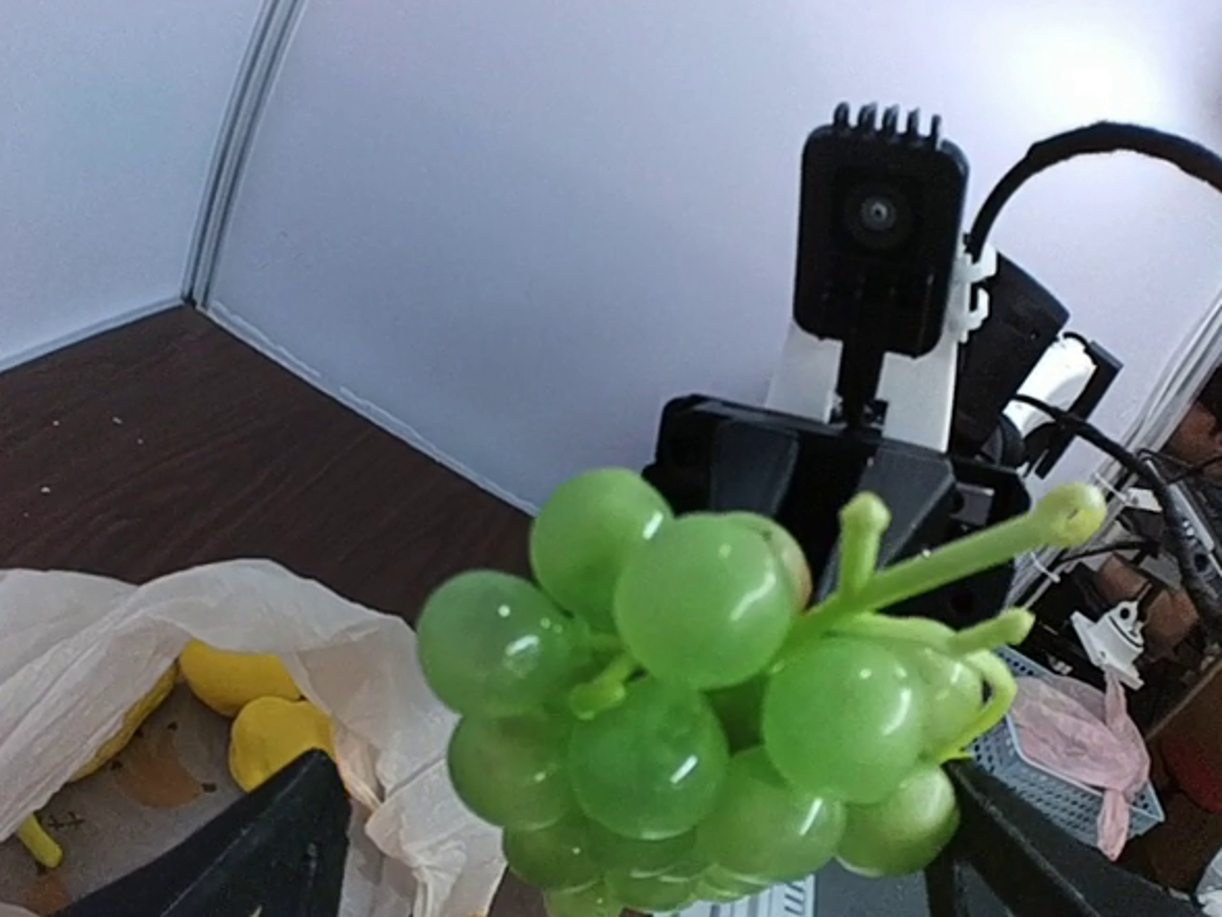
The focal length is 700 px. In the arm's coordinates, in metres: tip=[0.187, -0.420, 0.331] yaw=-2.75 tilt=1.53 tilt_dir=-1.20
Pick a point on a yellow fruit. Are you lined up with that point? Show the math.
Yellow fruit: at (225, 679)
Spot straight below the gripper: (635, 802)
Error right in the picture ≈ -0.132 m
Error up in the picture ≈ 0.186 m
Picture right, in the arm's axes = (cos(yaw), sin(yaw)) = (cos(-2.75), sin(-2.75)) = (-0.924, -0.382)
Picture up, in the arm's axes = (-sin(yaw), cos(yaw)) = (0.382, -0.924)
Move = error right * picture right + error up * picture up = -0.132 * (-0.924, -0.382) + 0.186 * (0.382, -0.924) = (0.193, -0.121) m
New position = tip + move = (0.187, -0.420) + (0.193, -0.121) = (0.380, -0.541) m
Length of the move = sqrt(0.193^2 + (-0.121)^2) = 0.228 m
Lined up (within 0.02 m)? 0.228 >= 0.02, so no
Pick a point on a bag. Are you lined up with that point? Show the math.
Bag: at (54, 652)
Spot straight below the gripper: (635, 802)
Error right in the picture ≈ -0.169 m
Error up in the picture ≈ 0.078 m
Picture right, in the arm's axes = (cos(yaw), sin(yaw)) = (cos(-2.75), sin(-2.75)) = (-0.924, -0.382)
Picture up, in the arm's axes = (-sin(yaw), cos(yaw)) = (0.382, -0.924)
Move = error right * picture right + error up * picture up = -0.169 * (-0.924, -0.382) + 0.078 * (0.382, -0.924) = (0.186, -0.008) m
New position = tip + move = (0.187, -0.420) + (0.186, -0.008) = (0.373, -0.428) m
Length of the move = sqrt(0.186^2 + (-0.008)^2) = 0.186 m
Lined up (within 0.02 m)? 0.186 >= 0.02, so no
